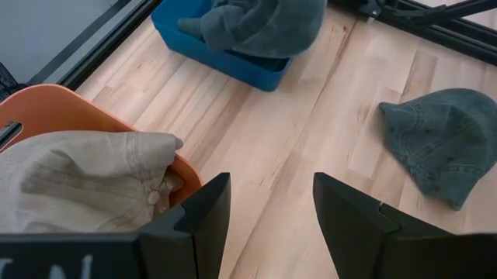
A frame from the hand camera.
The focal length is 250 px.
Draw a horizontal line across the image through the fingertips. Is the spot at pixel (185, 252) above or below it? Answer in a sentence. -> In the image, the spot at pixel (185, 252) is below the fingertips.
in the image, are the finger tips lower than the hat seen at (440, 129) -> Yes.
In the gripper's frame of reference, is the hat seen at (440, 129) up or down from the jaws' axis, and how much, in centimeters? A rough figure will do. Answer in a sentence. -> The up/down move of the end effector in its own frame that lines it up with the hat seen at (440, 129) is 7 centimeters down.
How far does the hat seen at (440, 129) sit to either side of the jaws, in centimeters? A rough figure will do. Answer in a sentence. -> The horizontal offset in the image from the tool tip to the hat seen at (440, 129) is 30 centimeters right.
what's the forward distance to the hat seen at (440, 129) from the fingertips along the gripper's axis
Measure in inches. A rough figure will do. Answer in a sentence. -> The along-axis distance from the fingertips to the hat seen at (440, 129) works out to 12 inches.
